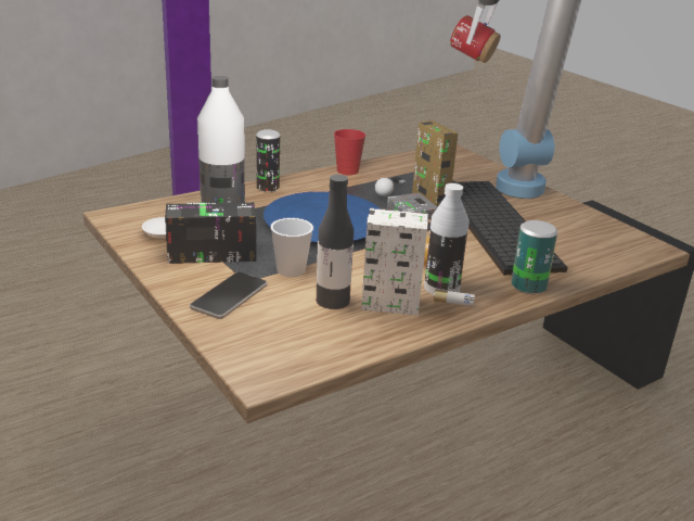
distance camera to point 239,170	155 cm
deeper of point 614,484 and the cup near 291,246	point 614,484
further back: point 504,152 or the battery near 453,297	point 504,152
true distance the phone near 228,295 to the cup near 291,246	14 cm
